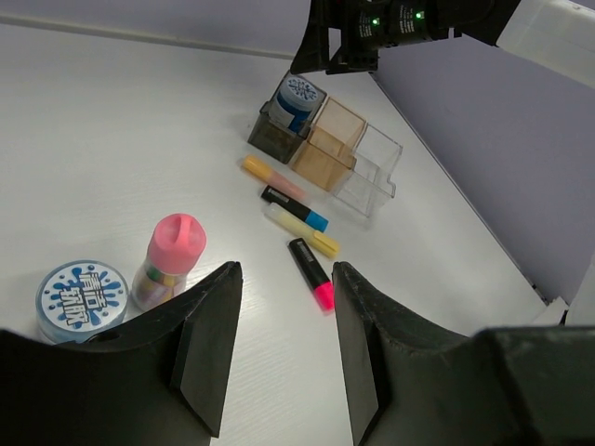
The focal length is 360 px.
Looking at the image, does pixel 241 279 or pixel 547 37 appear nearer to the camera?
pixel 241 279

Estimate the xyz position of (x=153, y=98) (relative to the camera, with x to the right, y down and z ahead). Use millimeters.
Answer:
(-214, -191, 529)

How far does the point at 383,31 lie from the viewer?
43.2 centimetres

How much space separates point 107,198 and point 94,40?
291mm

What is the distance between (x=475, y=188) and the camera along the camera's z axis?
0.841 m

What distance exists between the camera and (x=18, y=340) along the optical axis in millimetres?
38

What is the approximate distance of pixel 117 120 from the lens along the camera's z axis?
0.475 metres

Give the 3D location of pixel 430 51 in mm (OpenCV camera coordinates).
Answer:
(314, -424, 865)

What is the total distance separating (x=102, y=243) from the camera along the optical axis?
0.378m

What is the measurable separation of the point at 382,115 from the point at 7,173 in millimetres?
708

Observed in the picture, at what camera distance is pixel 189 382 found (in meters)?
0.081

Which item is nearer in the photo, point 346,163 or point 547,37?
point 547,37

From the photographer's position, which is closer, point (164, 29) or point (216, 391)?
point (216, 391)

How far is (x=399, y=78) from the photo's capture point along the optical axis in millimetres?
943

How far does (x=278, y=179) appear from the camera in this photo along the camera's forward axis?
0.535 metres

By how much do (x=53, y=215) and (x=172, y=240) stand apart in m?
0.181

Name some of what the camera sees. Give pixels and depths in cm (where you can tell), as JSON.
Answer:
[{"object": "orange marker", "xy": [272, 176], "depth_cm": 53.3}, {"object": "pink cap", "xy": [169, 265], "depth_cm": 28.8}, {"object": "yellow marker", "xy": [302, 229], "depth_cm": 50.8}, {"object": "round blue-and-white pot", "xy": [81, 298], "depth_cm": 27.9}, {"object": "clear tray", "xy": [367, 171]}]

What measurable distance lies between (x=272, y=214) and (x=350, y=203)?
0.162 m
